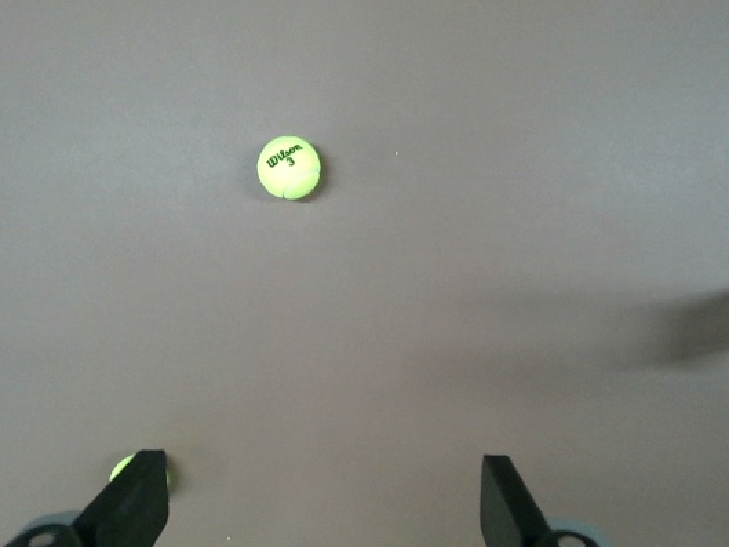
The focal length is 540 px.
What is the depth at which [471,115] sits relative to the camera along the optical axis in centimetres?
62.4

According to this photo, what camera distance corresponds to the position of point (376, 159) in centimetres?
63.0

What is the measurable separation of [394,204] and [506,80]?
0.627 feet

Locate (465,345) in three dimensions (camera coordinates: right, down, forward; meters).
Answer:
(0.123, 0.088, 0.653)

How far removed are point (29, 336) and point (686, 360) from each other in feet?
2.674

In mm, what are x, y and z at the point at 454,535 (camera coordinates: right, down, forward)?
(115, 337, 680)

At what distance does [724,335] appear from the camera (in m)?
0.648

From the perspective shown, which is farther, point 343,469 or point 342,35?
point 343,469

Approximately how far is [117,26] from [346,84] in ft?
0.900

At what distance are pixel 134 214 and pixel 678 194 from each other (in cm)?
64.8

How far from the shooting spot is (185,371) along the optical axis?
66.1 centimetres

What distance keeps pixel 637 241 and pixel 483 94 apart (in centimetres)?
25.4

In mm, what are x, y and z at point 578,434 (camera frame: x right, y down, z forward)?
(267, 201, 663)

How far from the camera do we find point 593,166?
2.061 ft

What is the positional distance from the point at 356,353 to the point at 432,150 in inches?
10.19

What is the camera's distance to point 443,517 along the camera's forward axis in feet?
2.222

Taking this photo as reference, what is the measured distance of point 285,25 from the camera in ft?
2.019

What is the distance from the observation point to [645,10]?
609mm

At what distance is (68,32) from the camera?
619 mm

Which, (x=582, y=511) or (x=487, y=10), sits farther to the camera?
(x=582, y=511)

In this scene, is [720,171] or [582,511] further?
[582,511]
